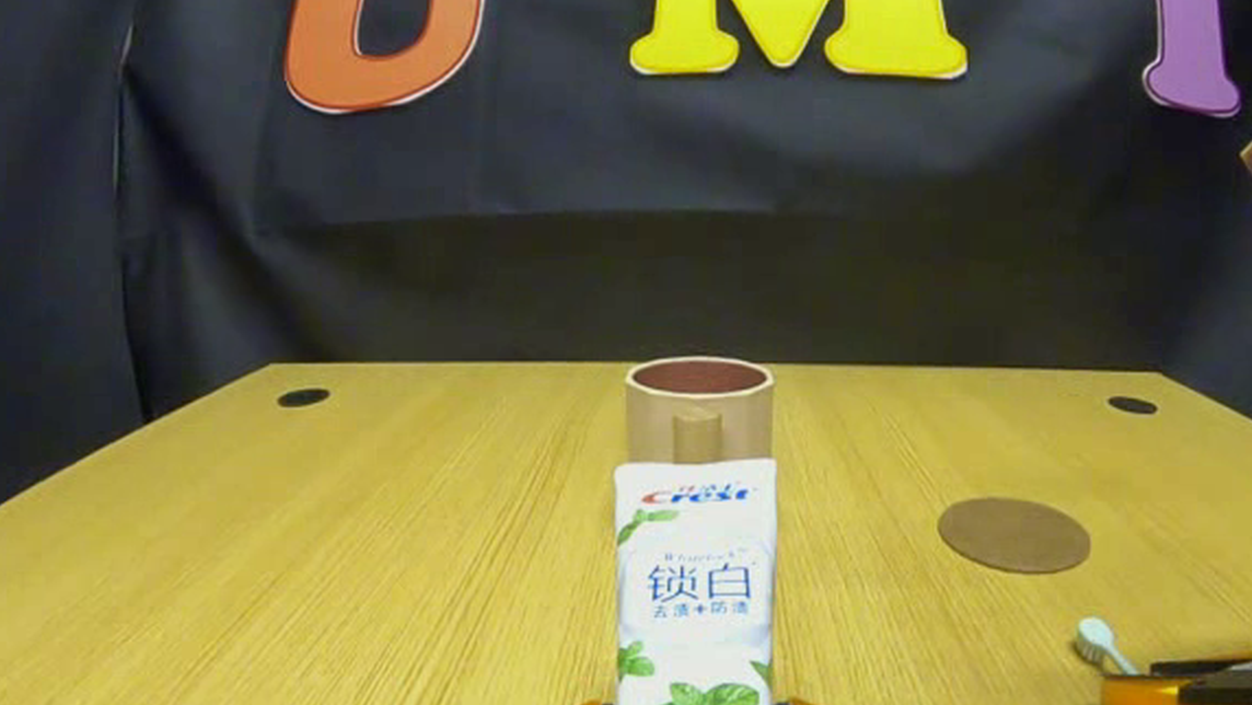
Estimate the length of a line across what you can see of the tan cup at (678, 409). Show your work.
Physical size ≈ 6.5 cm
Edges: (627, 409), (771, 409)
Apparent size = 771 - 627 = 144 px
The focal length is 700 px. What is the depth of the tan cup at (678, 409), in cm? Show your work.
Distance from the camera = focal length * physical size / apparent size = 700 * 6.5 / 144 = 31.6 cm
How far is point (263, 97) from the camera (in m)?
0.601
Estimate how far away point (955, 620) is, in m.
0.280
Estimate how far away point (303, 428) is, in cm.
48.2
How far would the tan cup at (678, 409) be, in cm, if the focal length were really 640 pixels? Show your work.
Distance from the camera = focal length * physical size / apparent size = 640 * 6.5 / 144 = 28.9 cm
